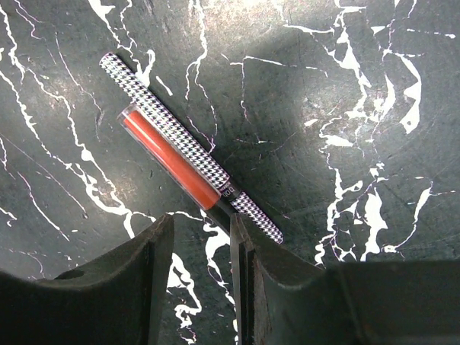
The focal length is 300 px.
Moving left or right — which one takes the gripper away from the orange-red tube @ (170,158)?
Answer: right
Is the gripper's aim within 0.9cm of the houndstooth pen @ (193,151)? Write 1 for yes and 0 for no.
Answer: 0
